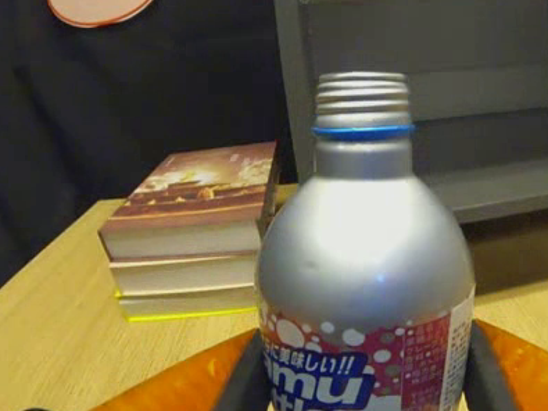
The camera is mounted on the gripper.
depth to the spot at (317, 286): 0.100 m
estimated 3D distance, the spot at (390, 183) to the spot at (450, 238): 0.021 m
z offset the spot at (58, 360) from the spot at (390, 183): 0.319 m
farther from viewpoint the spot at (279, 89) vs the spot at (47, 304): the spot at (279, 89)
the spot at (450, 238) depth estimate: 0.104 m
